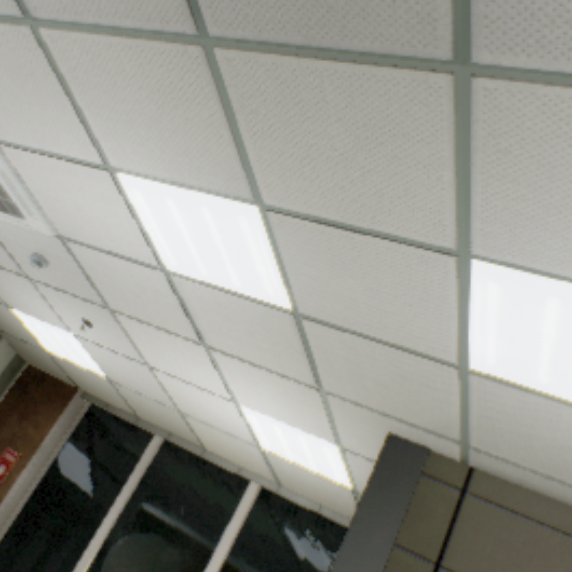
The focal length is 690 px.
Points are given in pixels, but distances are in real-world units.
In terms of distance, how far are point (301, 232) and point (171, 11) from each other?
1.30m

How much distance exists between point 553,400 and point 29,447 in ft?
22.7

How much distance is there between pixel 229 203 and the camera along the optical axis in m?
3.58

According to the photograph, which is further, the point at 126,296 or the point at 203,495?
the point at 203,495

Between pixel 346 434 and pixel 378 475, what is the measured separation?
0.67 m

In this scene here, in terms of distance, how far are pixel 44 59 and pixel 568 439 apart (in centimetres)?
339

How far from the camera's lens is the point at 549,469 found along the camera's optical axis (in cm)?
439

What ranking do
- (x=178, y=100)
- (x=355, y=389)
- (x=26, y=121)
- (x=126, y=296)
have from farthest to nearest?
(x=126, y=296) > (x=355, y=389) > (x=26, y=121) > (x=178, y=100)

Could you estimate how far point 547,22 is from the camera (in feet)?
6.63

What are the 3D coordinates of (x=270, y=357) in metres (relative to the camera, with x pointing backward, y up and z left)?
(-5.02, -0.49, 0.14)

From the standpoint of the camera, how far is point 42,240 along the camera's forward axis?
5289 millimetres

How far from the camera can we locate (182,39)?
2732mm

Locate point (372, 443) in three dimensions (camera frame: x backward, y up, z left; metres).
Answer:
(-5.45, -1.16, -0.61)

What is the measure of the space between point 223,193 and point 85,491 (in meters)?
6.10

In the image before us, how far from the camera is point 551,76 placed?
85.8 inches

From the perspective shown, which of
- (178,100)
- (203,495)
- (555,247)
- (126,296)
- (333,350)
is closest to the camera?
(555,247)

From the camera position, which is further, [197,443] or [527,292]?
[197,443]

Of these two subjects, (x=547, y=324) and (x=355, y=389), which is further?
(x=355, y=389)

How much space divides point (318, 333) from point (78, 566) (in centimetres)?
518

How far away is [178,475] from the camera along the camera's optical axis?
8315 mm

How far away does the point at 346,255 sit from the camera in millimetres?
3487

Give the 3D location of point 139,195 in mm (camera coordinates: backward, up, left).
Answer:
(-3949, 541, 876)

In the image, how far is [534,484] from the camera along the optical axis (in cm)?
467
